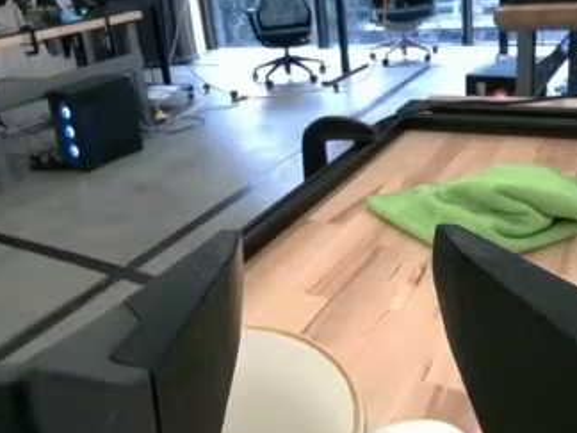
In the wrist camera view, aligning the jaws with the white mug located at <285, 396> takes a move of 0.9 centimeters left and 8.6 centimeters down.
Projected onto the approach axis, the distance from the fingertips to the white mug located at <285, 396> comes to 5.5 centimeters.
